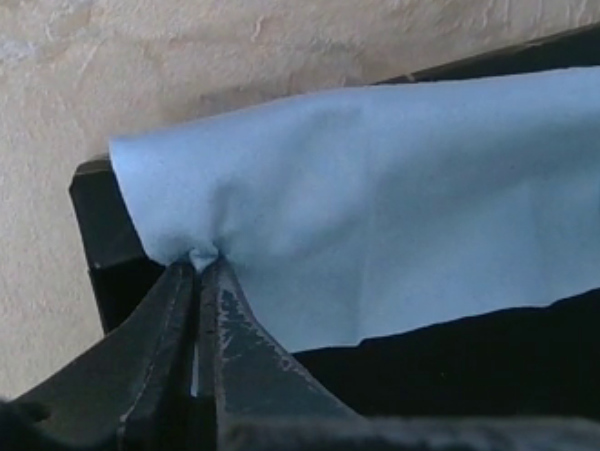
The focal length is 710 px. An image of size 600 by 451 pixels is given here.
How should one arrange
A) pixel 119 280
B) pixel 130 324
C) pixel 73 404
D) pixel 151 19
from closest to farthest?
pixel 73 404 → pixel 130 324 → pixel 119 280 → pixel 151 19

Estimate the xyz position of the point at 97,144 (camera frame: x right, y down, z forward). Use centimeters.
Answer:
(-4.8, -1.9, 16.3)

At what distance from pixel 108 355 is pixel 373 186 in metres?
0.073

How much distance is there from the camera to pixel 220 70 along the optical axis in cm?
16.6

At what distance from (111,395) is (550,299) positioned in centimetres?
12.2

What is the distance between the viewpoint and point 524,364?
6.71 inches

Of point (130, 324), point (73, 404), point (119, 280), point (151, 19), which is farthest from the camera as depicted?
point (151, 19)

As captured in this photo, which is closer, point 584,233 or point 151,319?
point 151,319

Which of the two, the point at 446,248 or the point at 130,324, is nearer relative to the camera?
the point at 130,324

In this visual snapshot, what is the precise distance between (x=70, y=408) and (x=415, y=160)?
93 millimetres

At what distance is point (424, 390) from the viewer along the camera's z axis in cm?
16.7

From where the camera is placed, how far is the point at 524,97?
14.6 cm

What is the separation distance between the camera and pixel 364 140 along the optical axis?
5.60 inches

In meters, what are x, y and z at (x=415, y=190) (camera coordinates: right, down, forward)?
(0.024, -0.008, 0.152)

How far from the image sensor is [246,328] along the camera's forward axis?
0.105 meters

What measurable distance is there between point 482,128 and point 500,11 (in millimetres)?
48

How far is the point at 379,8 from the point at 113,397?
0.124 m

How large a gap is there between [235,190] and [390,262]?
1.66 inches

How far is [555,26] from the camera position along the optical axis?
18.2cm

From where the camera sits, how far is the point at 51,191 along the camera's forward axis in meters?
0.162

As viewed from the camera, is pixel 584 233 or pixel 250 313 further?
pixel 584 233

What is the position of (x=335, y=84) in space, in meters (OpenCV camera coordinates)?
(0.008, -0.035, 0.172)

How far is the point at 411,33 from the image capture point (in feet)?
0.572
